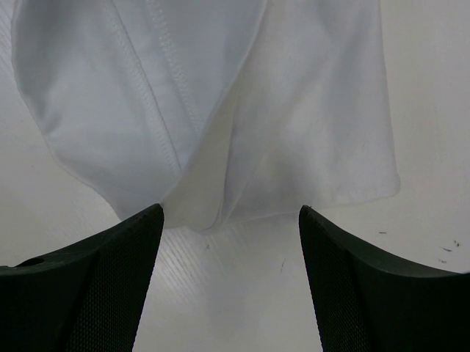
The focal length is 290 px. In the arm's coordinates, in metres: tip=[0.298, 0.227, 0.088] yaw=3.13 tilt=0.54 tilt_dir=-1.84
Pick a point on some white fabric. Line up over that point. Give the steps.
White fabric: pixel (222, 110)
Going straight down, the gripper lands at: (219, 167)
Error right in the picture ≈ 0.003 m
Error up in the picture ≈ 0.041 m
Picture right, in the arm's axes = (cos(yaw), sin(yaw)) = (cos(3.13), sin(3.13)) = (-1.000, 0.012)
Picture up, in the arm's axes = (-sin(yaw), cos(yaw)) = (-0.012, -1.000)
Move = error right × picture right + error up × picture up = 0.003 × (-1.000, 0.012) + 0.041 × (-0.012, -1.000) = (-0.003, -0.041) m
Goal = tip + move = (0.298, 0.227) + (-0.003, -0.041) = (0.295, 0.186) m
Length of the move = √((-0.003)² + (-0.041)²) = 0.041 m
Lined up before moving (within 0.02 m)? 0.041 ≥ 0.02, so no
